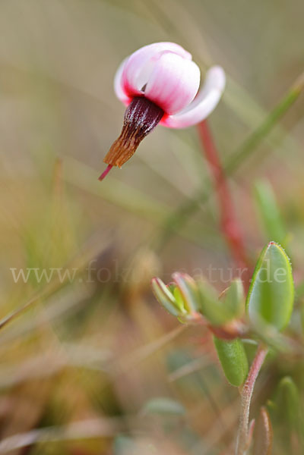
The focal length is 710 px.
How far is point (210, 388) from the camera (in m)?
0.059
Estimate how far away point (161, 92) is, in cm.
4.8
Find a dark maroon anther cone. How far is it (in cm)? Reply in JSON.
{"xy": [134, 130], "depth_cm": 4.9}
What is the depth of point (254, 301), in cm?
4.2
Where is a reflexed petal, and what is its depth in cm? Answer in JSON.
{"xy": [146, 64], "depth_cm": 4.8}
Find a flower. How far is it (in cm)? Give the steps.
Pixel: (160, 95)
Edges: (99, 177), (194, 62)
Apparent size = sqrt((194 - 99)**2 + (177 - 62)**2) = 149 px
Physical size ~ 1.0 cm
Depth = focal length * physical size / apparent size = 710 * 1.0 / 149 = 4.8 cm
